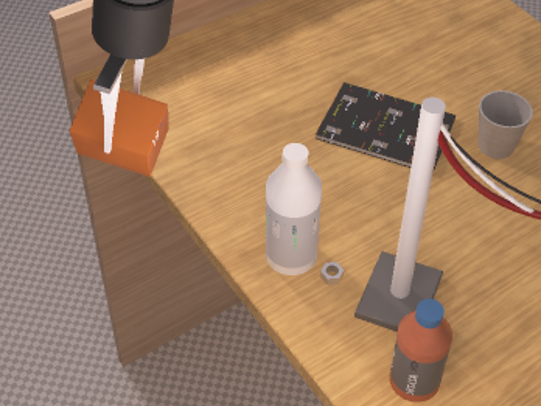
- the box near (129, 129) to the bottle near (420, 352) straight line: 0.4 m.
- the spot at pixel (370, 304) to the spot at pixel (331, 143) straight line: 0.3 m.
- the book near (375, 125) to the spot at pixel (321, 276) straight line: 0.3 m.
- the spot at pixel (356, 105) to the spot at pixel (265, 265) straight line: 0.3 m.
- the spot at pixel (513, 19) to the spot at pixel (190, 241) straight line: 0.8 m.
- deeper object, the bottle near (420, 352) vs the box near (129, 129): The bottle.
